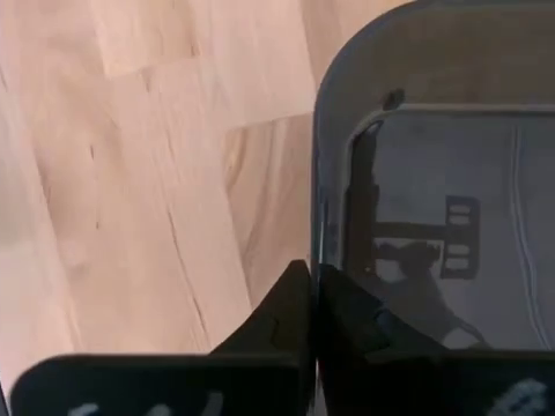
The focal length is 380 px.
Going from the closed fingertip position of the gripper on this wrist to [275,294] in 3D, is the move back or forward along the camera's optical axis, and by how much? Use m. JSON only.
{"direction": "back", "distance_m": 0.028}

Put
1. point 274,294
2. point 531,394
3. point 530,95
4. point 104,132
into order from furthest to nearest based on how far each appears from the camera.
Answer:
point 104,132 > point 530,95 > point 274,294 > point 531,394

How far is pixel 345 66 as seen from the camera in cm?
14.7

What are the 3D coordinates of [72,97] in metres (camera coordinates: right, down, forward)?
(-0.094, -0.051, 0.170)

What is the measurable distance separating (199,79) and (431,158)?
101 mm

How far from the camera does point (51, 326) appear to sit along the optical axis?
7.29 inches

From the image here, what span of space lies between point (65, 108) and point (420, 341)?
177 mm

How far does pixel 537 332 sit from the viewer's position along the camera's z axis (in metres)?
0.149

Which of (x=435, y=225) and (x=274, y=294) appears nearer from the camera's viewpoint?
(x=274, y=294)

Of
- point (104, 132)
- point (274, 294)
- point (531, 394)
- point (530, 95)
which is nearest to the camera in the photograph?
point (531, 394)

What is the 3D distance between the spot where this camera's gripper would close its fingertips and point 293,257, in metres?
0.054

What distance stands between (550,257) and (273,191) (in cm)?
11.2

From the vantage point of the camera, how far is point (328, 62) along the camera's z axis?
151mm

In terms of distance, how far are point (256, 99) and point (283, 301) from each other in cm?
10.3

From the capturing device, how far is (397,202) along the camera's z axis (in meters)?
0.149

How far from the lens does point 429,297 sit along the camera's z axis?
5.97 inches

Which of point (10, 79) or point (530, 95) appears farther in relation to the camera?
point (10, 79)

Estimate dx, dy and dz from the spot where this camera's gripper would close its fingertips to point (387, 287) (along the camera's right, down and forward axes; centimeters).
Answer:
(3.5, 1.4, 4.5)

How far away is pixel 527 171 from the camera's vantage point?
141 millimetres

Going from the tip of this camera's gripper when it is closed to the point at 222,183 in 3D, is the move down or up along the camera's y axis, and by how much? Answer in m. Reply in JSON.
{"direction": "up", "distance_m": 0.030}

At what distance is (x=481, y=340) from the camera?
0.498 feet

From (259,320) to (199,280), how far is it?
0.108m

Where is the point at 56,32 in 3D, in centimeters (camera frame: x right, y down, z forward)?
(-10.0, -7.9, 16.7)

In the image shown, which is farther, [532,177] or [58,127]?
[58,127]

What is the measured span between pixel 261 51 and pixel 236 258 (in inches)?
3.49

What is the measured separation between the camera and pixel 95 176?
0.173 meters

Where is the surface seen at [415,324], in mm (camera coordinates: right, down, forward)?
(57, 48, 154)
